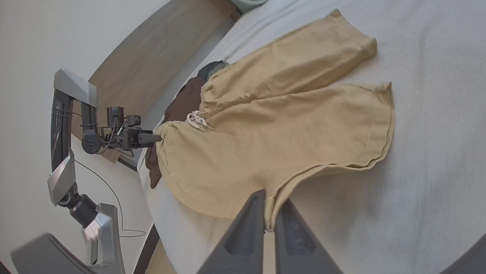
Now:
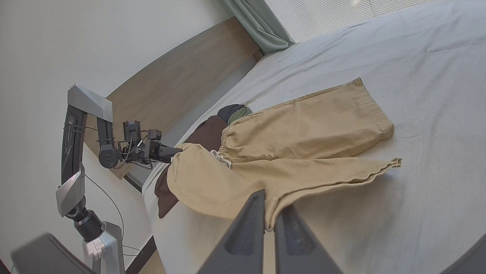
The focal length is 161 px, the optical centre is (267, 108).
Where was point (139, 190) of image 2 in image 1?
[134, 170]
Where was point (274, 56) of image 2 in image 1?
[252, 13]
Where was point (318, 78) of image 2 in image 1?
[295, 20]
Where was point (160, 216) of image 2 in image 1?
[152, 186]
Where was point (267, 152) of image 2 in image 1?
[243, 93]
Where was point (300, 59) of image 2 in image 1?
[278, 9]
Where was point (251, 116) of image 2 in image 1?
[229, 67]
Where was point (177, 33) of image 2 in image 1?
[147, 4]
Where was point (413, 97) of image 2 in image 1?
[396, 18]
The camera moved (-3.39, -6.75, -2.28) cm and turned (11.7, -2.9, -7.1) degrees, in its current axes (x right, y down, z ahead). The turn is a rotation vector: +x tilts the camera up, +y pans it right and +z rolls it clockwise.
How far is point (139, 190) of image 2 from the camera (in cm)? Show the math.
In image 1: (134, 170)
Lens distortion: too large to triangulate
Depth by eye: about 72.3 cm
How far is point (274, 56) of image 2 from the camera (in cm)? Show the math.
In image 1: (252, 13)
Lens distortion: too large to triangulate
Depth by eye: about 125.6 cm
